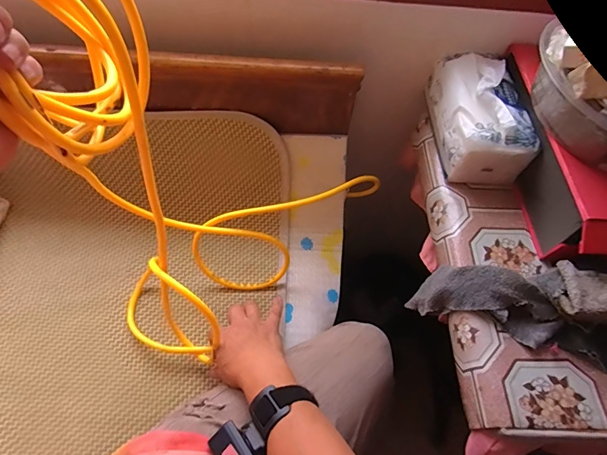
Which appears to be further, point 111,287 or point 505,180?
point 111,287

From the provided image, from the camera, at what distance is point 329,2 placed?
492 millimetres

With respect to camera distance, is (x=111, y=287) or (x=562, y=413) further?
(x=111, y=287)

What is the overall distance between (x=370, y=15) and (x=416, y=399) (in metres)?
0.89

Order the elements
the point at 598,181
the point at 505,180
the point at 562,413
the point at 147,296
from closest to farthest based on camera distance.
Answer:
1. the point at 562,413
2. the point at 598,181
3. the point at 505,180
4. the point at 147,296

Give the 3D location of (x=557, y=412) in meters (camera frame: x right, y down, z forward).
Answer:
(0.239, 0.174, 0.373)

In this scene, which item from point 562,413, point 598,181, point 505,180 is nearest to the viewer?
point 562,413

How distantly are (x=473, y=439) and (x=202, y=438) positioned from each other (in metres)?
0.27

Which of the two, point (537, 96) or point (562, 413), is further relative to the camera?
point (537, 96)

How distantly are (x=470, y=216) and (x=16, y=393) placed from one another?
60.6cm

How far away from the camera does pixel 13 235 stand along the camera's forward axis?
60.1 cm

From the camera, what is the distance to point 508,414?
371 millimetres

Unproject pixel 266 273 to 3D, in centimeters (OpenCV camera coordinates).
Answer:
(-5.6, 6.9, 60.3)

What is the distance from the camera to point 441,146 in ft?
1.67

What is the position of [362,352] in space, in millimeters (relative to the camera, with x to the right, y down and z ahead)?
(72, 152, 484)

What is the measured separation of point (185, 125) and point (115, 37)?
12.24 inches

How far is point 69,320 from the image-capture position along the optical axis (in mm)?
553

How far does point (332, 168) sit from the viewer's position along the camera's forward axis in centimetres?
59.8

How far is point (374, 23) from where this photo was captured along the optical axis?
20.25 inches

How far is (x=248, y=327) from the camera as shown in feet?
1.57

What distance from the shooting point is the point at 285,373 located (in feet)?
1.34

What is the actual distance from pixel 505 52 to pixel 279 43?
0.999 ft

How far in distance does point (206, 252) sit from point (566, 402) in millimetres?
470
